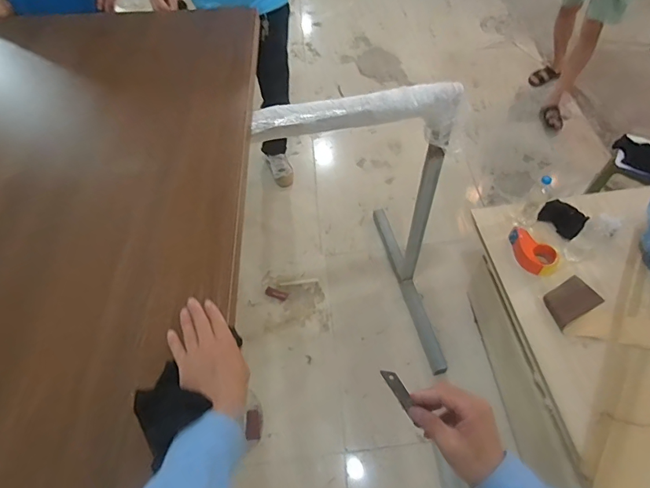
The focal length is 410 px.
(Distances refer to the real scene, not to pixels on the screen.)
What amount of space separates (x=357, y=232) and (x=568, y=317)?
3.145 feet

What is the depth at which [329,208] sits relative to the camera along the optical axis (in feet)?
6.92

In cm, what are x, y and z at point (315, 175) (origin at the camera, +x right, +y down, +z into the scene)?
(-4.5, -36.2, 220.8)

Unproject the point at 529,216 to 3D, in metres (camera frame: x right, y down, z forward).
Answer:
(0.742, -0.100, 1.444)

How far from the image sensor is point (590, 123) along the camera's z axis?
93.43 inches

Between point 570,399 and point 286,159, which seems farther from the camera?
point 286,159

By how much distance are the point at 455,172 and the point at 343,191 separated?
62.3cm

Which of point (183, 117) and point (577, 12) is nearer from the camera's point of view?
point (183, 117)

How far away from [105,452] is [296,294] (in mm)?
1247

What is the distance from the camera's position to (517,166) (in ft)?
7.12

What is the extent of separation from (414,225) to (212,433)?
42.24 inches

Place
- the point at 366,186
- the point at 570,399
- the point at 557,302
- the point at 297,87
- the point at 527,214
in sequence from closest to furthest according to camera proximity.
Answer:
the point at 570,399 < the point at 557,302 < the point at 527,214 < the point at 366,186 < the point at 297,87

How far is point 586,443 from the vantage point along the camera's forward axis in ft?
3.41

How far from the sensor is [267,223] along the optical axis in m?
1.92

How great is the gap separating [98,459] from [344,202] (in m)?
1.69

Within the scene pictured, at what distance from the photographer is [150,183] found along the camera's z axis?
0.82 meters

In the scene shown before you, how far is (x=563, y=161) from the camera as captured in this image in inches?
90.49

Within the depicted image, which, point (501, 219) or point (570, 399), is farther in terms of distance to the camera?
point (501, 219)

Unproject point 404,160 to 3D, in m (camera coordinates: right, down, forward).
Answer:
(0.425, -0.442, 2.175)

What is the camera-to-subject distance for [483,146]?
2259 mm

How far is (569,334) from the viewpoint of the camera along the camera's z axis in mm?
1218

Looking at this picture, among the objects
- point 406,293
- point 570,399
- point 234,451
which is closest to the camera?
point 234,451

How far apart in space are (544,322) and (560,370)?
0.480ft
